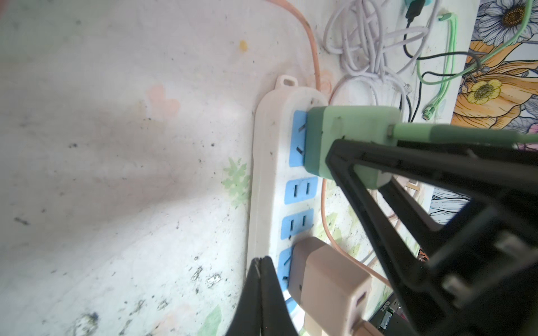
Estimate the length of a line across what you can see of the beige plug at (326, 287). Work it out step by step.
Actual size ≈ 5.4 cm
Opposite edges: (288, 283), (370, 292)
Size in pixels = √((370 − 288)² + (292 − 283)²) = 82 px
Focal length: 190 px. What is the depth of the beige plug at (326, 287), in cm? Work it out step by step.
Distance = focal length × actual size / size in pixels = 190 × 5.4 / 82 = 12.5 cm
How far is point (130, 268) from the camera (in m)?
0.103
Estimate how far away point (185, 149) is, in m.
0.109
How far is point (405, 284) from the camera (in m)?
0.076
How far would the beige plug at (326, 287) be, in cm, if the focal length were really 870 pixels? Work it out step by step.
Distance = focal length × actual size / size in pixels = 870 × 5.4 / 82 = 57.3 cm
